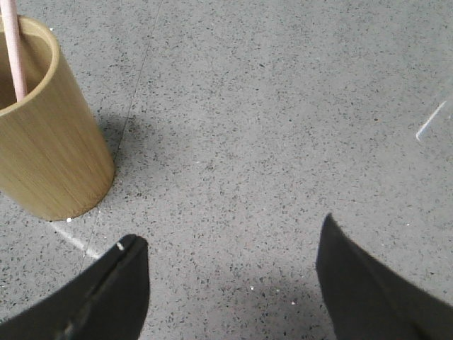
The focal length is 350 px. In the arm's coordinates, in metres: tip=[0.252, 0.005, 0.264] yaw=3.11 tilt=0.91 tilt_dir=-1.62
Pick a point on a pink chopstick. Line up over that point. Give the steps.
Pink chopstick: at (13, 35)
Where the gripper would land: (229, 321)
Gap right in the picture ≈ -0.122 m
Gap up in the picture ≈ 0.137 m
Picture right, in the arm's axes = (cos(yaw), sin(yaw)) = (cos(3.11), sin(3.11)) = (-1.000, 0.032)
Picture up, in the arm's axes = (-sin(yaw), cos(yaw)) = (-0.032, -1.000)
Move = gap right · picture right + gap up · picture up = -0.122 · (-1.000, 0.032) + 0.137 · (-0.032, -1.000) = (0.118, -0.141) m
New position = tip + move = (0.252, 0.005) + (0.118, -0.141) = (0.370, -0.136) m
Length of the move = √(0.118² + (-0.141)²) = 0.184 m
Lined up already (within 0.02 m)? 0.184 ≥ 0.02, so no
